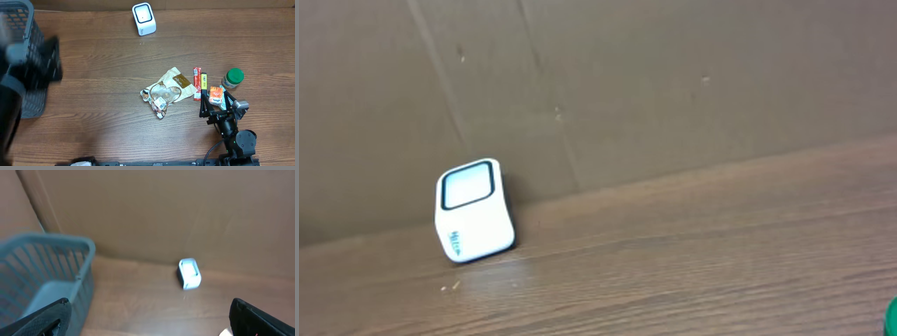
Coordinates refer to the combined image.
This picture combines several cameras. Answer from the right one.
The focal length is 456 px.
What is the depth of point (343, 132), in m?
0.704
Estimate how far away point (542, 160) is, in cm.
64.3
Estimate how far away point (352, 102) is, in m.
0.674
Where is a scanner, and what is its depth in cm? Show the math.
Location: (474, 212)
Endpoints: (434, 221), (507, 202)
Size in pixels = sqrt((507 - 434)^2 + (221 - 202)^2) = 75 px
Real size ≈ 9.0 cm
Depth = focal length * real size / size in pixels = 456 * 9.0 / 75 = 54.7 cm
